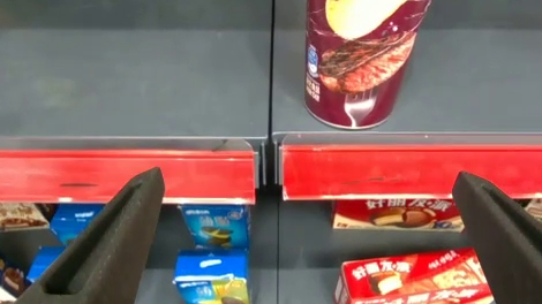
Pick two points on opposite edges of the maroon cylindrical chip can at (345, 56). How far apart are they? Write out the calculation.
Real span: about 6.6 cm
Edge pixels: (307, 56), (409, 57)
Apparent span = sqrt((409 - 307)^2 + (57 - 56)^2) = 102 px
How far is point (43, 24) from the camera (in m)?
0.36
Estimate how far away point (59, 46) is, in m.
0.34
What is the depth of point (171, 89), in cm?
30.3
